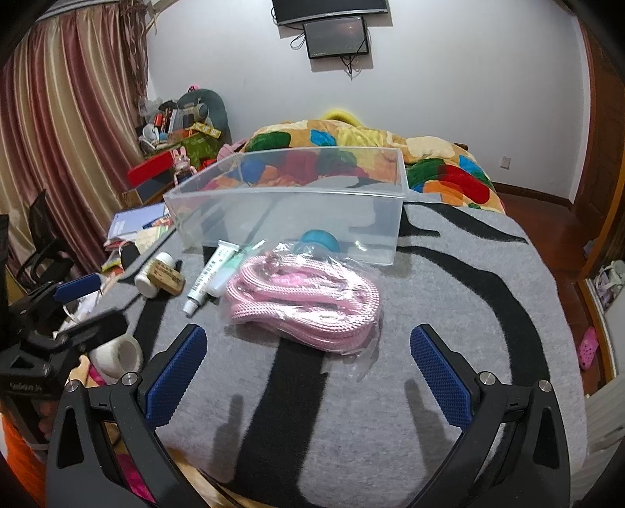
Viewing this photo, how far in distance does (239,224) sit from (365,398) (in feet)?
0.63

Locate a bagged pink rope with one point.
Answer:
(304, 301)

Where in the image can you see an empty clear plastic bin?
[289, 203]

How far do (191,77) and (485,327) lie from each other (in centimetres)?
227.1

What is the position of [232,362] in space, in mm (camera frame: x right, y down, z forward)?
(-53, 72, 154)

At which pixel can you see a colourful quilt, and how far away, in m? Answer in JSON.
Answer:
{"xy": [428, 147], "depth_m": 0.678}

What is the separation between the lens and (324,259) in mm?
188

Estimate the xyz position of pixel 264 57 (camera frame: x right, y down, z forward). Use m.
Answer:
(-0.304, -1.435, 1.243)

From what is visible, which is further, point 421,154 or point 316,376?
point 421,154

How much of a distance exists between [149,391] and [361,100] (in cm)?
176.2

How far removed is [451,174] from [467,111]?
3.962 ft

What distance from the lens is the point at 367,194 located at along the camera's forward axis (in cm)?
17.3

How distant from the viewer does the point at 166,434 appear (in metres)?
0.11

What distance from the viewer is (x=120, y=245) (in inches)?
27.55

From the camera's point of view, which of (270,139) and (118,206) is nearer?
(270,139)

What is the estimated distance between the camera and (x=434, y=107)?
4.006ft

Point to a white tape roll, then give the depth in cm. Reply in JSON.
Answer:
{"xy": [116, 353], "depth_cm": 12.7}

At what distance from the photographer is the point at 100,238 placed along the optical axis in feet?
4.14

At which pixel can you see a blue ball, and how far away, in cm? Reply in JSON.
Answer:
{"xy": [318, 240], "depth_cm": 19.8}

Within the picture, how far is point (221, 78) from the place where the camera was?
139.1cm

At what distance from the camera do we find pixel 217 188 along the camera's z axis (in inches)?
12.53

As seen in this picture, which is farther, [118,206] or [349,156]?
[118,206]

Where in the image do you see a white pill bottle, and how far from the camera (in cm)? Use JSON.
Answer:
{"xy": [147, 287], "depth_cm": 20.4}
